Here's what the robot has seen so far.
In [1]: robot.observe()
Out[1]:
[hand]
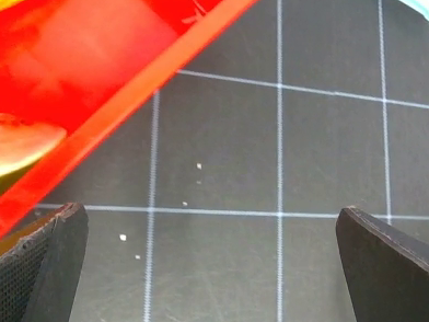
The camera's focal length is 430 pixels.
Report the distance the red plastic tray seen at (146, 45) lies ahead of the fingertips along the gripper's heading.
196 mm
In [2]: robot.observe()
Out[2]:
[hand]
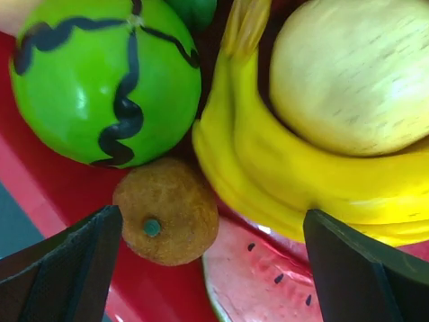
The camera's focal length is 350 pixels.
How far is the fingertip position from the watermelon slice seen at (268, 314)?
88 mm
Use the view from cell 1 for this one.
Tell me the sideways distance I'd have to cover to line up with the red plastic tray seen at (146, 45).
Left by 52 mm
